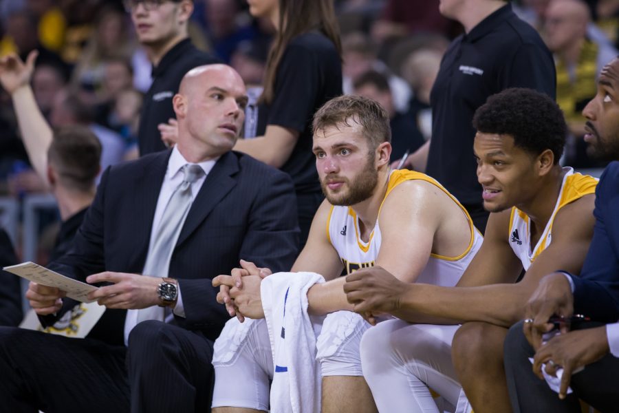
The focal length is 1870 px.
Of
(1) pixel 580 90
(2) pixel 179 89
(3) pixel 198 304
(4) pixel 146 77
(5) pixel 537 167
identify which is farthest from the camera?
(4) pixel 146 77

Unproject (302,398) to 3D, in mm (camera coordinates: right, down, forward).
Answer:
(-26, 688, 6715)

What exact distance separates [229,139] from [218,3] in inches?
442

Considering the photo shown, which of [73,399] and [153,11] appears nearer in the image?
[73,399]

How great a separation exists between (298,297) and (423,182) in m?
0.68

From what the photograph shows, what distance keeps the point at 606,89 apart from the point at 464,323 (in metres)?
0.97

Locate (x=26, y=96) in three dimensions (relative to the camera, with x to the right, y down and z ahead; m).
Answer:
(-1.78, -0.69, 11.73)

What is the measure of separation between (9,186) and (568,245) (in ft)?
31.8

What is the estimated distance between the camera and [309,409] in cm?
672

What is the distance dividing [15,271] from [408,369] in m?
1.64

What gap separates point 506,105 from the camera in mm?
6551

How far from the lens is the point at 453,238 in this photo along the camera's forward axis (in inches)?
285

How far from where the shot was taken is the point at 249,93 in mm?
10000

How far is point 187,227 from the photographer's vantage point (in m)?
8.27

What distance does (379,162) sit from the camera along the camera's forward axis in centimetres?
737

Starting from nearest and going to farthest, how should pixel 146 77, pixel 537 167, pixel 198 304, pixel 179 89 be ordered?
pixel 537 167
pixel 198 304
pixel 179 89
pixel 146 77

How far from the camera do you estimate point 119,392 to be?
8.16 metres

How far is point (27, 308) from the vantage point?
1335 centimetres

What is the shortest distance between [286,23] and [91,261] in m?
1.60

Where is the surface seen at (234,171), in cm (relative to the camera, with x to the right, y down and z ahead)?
(-34, -16, 849)

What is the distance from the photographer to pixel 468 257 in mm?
7336

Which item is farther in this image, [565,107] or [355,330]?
[565,107]

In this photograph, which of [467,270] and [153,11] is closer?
[467,270]
